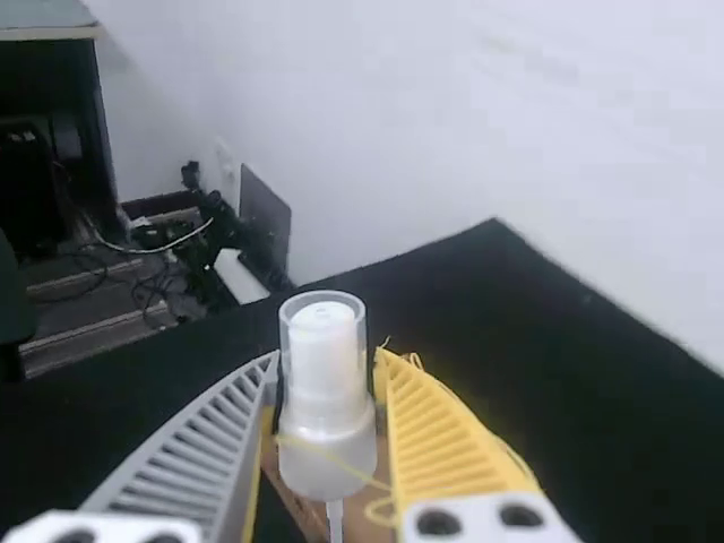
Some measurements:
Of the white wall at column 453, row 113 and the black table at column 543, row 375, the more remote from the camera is the white wall.
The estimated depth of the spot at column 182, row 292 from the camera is 1.462 m.
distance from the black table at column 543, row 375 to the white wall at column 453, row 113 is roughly 0.451 m
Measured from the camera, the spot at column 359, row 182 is 1.064 m away.
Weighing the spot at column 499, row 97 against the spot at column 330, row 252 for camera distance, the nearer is the spot at column 499, row 97.
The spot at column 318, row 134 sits 1.130 m from the camera.
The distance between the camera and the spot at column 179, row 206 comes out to 1.705 m.
